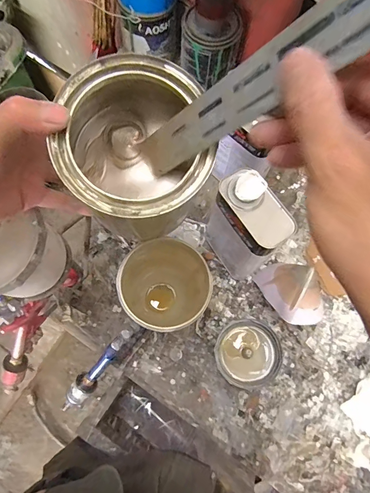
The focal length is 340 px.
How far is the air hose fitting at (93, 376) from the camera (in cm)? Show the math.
Edges: (123, 330), (66, 410)
True size ≈ 15.1 cm
Size in the image = √((123 − 66)² + (410 − 330)²) = 98 px
Depth = focal length × true size / size in the image = 340 × 15.1 / 98 = 52.4 cm
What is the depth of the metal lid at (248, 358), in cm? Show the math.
Edges: (248, 319), (248, 389)
True size ≈ 11.5 cm
Size in the image = 389 − 319 = 70 px
Depth = focal length × true size / size in the image = 340 × 11.5 / 70 = 55.9 cm
